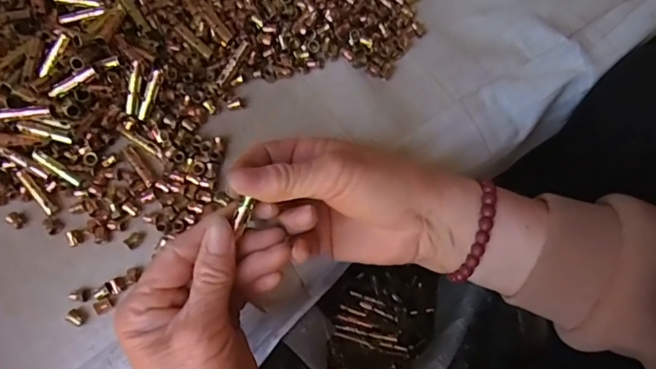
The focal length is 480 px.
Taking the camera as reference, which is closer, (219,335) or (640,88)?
(219,335)

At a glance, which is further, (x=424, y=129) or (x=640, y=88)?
(x=640, y=88)

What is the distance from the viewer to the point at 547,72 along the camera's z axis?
0.36m

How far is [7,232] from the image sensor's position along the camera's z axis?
13.63 inches

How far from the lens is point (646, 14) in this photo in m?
0.36

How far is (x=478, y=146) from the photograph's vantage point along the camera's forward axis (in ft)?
1.21

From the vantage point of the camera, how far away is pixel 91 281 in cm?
33.4

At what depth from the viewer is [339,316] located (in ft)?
1.70

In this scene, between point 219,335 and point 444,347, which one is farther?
point 444,347

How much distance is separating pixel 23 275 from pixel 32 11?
0.653 ft

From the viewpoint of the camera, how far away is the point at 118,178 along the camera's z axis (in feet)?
1.15

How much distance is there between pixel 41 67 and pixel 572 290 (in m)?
0.39

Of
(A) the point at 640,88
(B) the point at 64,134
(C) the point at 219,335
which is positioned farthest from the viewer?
(A) the point at 640,88

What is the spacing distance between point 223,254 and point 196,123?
5.49 inches

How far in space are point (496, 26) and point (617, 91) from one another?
0.14 metres

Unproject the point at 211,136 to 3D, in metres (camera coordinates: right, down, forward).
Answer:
(-0.087, -0.036, 0.360)

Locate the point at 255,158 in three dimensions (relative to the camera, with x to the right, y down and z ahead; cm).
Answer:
(-4.2, -1.5, 28.3)

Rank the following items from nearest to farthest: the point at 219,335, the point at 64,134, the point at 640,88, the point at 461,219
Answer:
the point at 219,335, the point at 461,219, the point at 64,134, the point at 640,88

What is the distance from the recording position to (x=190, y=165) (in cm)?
35.0

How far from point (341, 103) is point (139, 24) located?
0.548ft

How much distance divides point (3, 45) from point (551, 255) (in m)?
0.40

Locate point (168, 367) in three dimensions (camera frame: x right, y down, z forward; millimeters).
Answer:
(-78, 90, 236)

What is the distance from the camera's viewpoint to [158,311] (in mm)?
250
